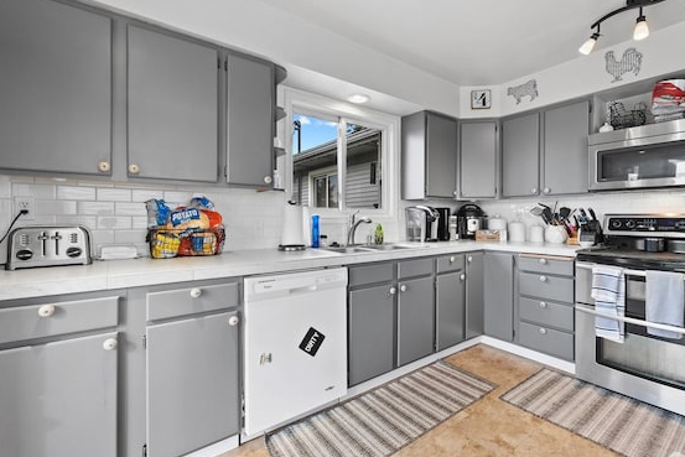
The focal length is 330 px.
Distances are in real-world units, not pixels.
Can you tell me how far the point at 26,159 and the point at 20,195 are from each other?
0.34 m

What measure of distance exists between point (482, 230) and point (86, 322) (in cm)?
334

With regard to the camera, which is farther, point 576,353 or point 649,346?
point 576,353

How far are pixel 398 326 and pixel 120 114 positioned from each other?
85.3 inches

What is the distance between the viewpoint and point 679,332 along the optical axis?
1.89 m

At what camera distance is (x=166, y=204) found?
216 cm

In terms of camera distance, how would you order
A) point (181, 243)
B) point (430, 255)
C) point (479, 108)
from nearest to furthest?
point (181, 243)
point (430, 255)
point (479, 108)

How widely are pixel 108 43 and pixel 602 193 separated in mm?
3707

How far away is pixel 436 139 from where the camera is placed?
326cm

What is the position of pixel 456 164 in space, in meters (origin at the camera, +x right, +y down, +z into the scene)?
(1.23, -0.69, 3.43)

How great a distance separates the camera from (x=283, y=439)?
1.90 m

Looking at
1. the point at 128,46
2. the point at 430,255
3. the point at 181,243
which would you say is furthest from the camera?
the point at 430,255

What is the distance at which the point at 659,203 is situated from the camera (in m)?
2.50

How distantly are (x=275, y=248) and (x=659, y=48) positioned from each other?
3254 millimetres

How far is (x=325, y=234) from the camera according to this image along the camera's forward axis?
116 inches

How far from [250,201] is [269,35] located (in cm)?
114

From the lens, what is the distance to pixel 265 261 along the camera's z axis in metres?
1.84

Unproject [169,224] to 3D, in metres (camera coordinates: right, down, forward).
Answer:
(-1.03, -0.03, 2.05)

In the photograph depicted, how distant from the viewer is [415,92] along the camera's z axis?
2.98 metres

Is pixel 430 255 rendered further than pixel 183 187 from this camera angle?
Yes

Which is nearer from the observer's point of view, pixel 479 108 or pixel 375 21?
pixel 375 21

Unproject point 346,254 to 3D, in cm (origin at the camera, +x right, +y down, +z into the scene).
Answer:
(3, 17, 217)

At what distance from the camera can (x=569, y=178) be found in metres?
2.84
